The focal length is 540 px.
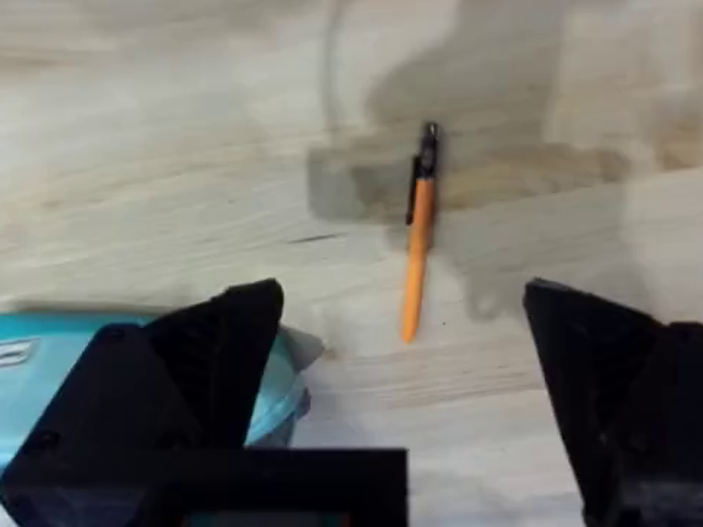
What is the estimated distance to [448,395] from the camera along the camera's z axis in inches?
14.76

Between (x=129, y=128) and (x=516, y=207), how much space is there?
24.6 cm

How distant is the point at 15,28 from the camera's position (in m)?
0.338

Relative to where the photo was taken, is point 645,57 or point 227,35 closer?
point 645,57

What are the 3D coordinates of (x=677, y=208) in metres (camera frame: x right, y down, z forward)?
(0.198, -0.033, 0.308)

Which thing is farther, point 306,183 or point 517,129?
point 306,183

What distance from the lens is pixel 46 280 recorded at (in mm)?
392

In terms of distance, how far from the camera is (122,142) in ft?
1.149

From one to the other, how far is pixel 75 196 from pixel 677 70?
37.7cm

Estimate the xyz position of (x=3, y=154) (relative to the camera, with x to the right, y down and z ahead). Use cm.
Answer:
(-22.3, -7.1, 36.5)

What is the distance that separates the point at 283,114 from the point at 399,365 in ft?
0.600

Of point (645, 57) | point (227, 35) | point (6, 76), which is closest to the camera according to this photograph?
point (645, 57)

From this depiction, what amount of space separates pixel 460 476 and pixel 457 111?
0.264 meters

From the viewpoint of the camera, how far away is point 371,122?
321 millimetres

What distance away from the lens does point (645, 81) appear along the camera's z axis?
0.948ft

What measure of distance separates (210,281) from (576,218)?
9.56 inches

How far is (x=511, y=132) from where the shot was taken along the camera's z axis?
0.310m

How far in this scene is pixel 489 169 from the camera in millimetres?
319

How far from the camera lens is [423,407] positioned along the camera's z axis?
1.251 feet

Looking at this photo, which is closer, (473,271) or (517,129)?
(517,129)

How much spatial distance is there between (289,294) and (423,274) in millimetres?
93

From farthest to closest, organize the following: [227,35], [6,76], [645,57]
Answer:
[6,76]
[227,35]
[645,57]

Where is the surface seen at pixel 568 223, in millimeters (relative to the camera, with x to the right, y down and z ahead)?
(135, -25, 322)
